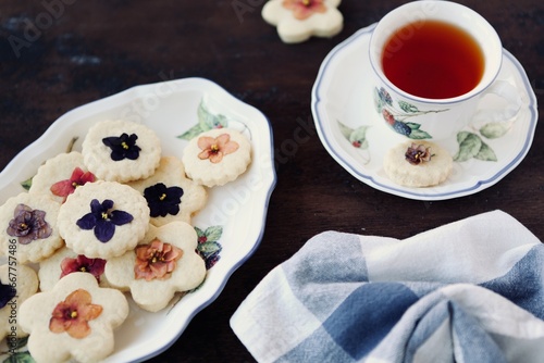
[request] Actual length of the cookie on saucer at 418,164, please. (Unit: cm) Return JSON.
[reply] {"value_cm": 4.6}
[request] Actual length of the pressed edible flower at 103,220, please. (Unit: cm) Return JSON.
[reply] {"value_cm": 3.6}
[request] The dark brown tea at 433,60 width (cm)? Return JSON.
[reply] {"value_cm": 7.0}
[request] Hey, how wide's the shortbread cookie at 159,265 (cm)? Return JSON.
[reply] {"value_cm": 5.5}
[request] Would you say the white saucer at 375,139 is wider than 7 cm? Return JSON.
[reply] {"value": true}
